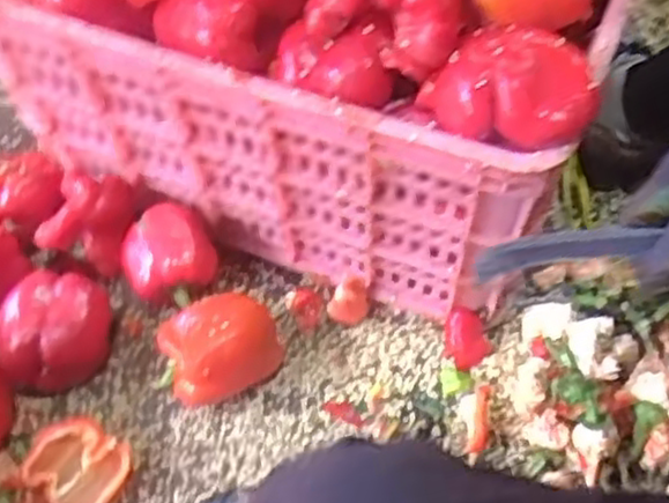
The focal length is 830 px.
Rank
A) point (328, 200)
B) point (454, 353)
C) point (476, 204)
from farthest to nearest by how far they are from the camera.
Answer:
point (454, 353) > point (328, 200) > point (476, 204)

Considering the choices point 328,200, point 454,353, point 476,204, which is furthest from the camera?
point 454,353

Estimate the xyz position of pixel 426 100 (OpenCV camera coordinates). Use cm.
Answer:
(6.7, -10.8, 58.9)

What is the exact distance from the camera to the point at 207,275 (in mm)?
798

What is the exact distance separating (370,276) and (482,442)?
0.188m

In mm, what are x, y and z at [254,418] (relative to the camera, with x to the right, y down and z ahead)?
(-72, 153, 768)

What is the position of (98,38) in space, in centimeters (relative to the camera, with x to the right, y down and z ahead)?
(-16.9, -15.4, 60.6)

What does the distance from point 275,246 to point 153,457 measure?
0.228m

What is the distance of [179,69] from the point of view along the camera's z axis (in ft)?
1.983

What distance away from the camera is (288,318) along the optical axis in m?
0.821

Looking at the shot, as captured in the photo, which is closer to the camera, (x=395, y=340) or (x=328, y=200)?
(x=328, y=200)

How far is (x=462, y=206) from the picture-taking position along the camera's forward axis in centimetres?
63.7

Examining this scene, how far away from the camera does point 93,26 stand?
610 mm

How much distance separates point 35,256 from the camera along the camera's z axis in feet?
2.852

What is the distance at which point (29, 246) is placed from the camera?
869 millimetres

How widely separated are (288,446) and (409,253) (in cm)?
20.8

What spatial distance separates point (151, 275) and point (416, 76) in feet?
1.101

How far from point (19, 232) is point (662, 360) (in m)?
0.645

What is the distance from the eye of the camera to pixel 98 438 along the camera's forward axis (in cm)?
72.7

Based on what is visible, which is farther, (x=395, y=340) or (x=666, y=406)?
(x=395, y=340)

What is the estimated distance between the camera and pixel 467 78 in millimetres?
567

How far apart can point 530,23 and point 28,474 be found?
546mm

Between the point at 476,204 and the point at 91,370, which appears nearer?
the point at 476,204
